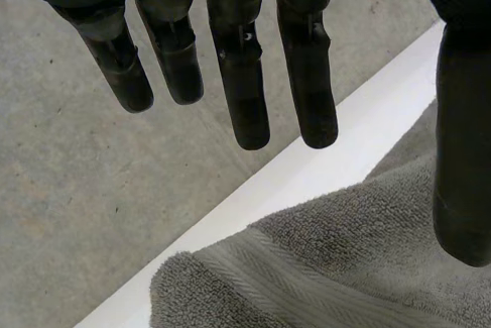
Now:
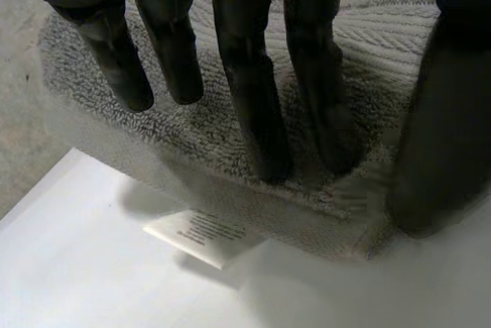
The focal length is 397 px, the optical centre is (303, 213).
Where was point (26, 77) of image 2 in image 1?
[116, 209]
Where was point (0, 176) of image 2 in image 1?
[76, 292]
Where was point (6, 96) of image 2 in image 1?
[96, 224]
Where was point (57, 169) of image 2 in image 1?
[127, 292]
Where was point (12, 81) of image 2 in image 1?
[104, 212]
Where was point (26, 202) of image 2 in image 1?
[95, 322]
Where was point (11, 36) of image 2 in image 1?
[111, 177]
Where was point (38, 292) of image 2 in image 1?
out of view
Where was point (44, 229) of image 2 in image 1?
out of view
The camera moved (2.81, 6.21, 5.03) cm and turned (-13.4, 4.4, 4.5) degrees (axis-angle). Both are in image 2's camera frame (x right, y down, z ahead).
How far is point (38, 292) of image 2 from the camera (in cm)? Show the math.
In image 1: out of view, so can't triangulate
Depth ~ 23.7 cm
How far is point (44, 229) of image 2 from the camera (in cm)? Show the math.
In image 1: out of view, so can't triangulate
Depth ~ 31.8 cm
